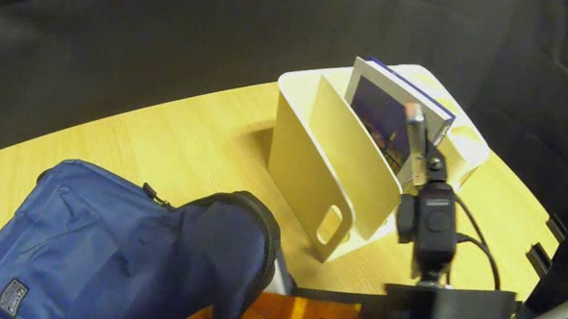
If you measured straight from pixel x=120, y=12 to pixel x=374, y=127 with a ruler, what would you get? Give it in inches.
16.9 in

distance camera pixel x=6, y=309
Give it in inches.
7.1 in

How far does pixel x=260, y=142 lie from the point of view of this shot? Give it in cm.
57.5 cm

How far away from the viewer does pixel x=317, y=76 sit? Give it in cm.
45.5 cm

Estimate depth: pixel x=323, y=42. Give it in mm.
664 mm

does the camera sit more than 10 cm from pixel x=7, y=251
Yep

